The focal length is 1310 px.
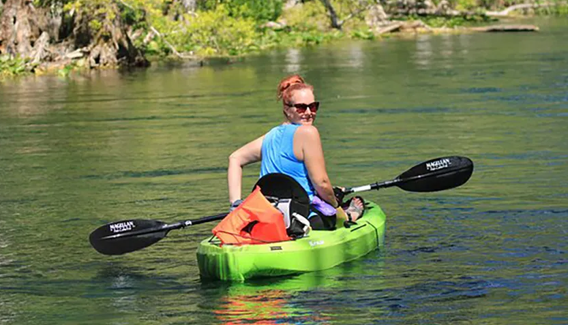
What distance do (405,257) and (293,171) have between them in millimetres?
1153

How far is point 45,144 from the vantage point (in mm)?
18417

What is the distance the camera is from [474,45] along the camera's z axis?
36946mm

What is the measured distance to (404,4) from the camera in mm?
52803

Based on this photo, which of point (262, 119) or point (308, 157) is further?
point (262, 119)

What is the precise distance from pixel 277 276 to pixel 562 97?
1332cm

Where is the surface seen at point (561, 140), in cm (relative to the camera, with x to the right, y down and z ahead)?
(349, -27, 1647)

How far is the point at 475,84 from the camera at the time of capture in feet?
81.4

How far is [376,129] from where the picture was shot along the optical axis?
18.4m

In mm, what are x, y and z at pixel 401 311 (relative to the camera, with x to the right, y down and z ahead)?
(773, 974, 8600)

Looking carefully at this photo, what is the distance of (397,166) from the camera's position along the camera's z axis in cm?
1491

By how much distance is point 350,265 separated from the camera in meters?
9.89

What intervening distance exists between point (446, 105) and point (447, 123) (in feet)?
8.53

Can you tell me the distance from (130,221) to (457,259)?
2534 mm

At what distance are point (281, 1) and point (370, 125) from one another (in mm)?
30471

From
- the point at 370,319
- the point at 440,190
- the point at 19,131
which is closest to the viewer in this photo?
the point at 370,319

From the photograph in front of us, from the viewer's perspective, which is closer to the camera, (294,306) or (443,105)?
(294,306)

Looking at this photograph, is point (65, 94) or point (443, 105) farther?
point (65, 94)

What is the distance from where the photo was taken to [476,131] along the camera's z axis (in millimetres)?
17783

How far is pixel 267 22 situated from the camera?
4600 centimetres

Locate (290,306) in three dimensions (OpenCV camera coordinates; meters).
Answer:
(0.05, 0.97, 8.83)

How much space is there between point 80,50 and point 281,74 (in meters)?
6.74

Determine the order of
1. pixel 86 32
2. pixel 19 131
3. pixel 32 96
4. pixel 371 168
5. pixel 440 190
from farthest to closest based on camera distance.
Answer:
pixel 86 32
pixel 32 96
pixel 19 131
pixel 371 168
pixel 440 190
